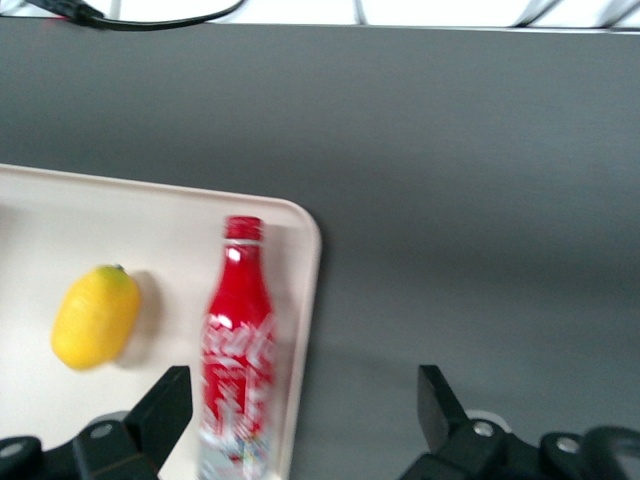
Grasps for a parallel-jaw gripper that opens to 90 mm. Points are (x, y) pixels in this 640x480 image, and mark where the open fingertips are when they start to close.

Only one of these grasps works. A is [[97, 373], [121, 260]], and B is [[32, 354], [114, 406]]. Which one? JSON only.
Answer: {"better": "A", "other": "misses"}

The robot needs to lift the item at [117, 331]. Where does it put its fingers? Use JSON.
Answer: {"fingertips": [[64, 291], [147, 339]]}

